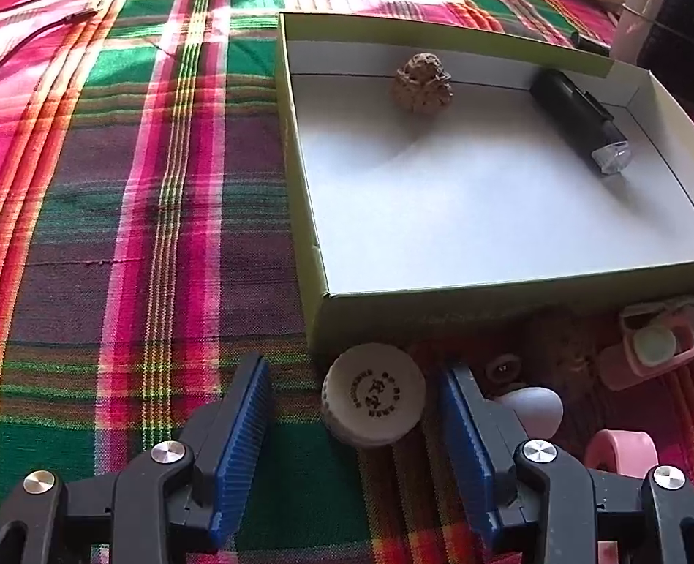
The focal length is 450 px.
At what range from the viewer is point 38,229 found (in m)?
0.141

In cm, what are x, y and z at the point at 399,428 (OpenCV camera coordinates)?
(1.3, 3.8, 11.1)

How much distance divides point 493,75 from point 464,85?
19 millimetres

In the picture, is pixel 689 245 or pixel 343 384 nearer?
pixel 343 384

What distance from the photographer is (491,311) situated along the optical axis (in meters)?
0.128

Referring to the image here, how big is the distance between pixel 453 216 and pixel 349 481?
106 mm

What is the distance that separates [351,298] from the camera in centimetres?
10.7

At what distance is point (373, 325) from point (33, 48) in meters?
0.259

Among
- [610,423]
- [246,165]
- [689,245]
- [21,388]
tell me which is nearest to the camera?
[21,388]

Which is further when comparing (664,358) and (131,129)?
(131,129)

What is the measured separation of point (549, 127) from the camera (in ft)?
0.711

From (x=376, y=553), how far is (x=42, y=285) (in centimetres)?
13.6

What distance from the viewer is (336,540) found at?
0.356 feet

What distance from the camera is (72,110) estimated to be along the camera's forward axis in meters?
0.173

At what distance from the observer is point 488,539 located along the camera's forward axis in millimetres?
68

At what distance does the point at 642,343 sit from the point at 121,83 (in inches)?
9.84

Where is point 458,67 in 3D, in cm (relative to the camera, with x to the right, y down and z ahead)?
(5.9, -11.2, 21.4)

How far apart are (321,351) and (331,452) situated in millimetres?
30

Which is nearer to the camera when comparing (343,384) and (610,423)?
(343,384)

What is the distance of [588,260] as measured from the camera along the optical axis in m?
0.172

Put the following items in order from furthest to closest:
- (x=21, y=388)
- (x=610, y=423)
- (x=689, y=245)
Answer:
(x=689, y=245)
(x=610, y=423)
(x=21, y=388)

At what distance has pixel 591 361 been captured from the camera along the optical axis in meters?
0.123

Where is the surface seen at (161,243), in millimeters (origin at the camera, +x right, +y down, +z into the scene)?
(-65, -13, 147)
